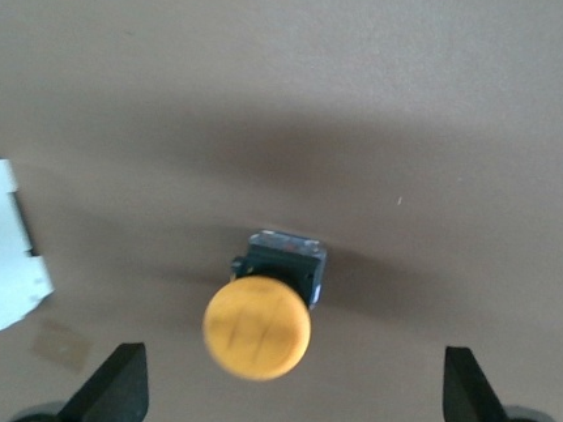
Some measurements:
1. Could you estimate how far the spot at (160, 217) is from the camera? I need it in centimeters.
That's 25.7 cm.
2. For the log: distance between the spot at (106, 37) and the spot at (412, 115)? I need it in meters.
Looks like 0.148 m.
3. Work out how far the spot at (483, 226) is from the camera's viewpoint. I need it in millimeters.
241 mm, roughly.
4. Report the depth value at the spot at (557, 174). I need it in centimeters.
About 23.1 cm.
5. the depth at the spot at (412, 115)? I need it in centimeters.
Somewhere near 23.2 cm.
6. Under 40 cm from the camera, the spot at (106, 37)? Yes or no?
Yes
